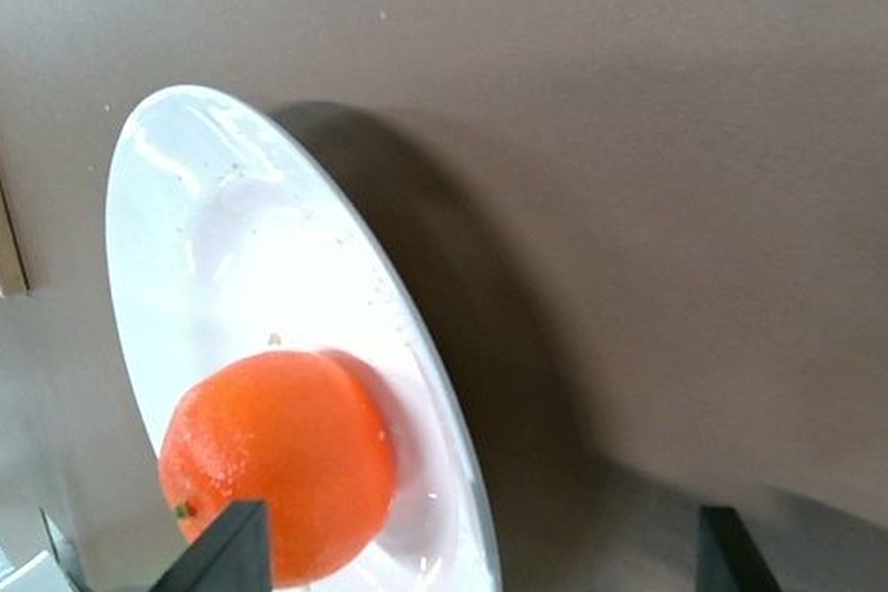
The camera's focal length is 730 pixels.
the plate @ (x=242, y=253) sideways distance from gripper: left: 9.3 cm
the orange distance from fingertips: 7.8 cm
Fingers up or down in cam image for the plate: up
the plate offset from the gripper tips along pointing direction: 10.1 cm
